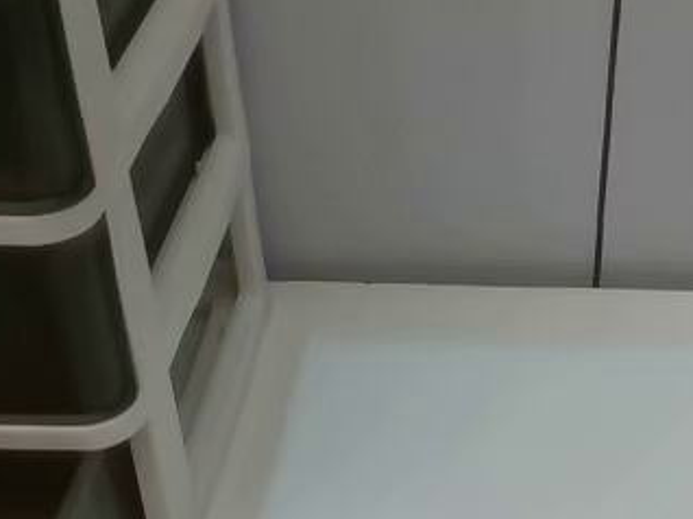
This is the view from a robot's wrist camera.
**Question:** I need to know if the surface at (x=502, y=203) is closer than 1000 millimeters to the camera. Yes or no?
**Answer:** yes

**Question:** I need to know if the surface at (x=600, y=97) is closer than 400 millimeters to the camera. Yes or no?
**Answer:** no

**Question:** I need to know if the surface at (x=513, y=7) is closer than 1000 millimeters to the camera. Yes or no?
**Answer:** yes

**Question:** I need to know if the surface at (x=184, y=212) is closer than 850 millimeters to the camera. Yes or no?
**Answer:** yes

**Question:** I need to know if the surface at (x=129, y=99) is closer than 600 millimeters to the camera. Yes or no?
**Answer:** yes

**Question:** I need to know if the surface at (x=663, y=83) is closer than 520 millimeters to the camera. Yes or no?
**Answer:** no

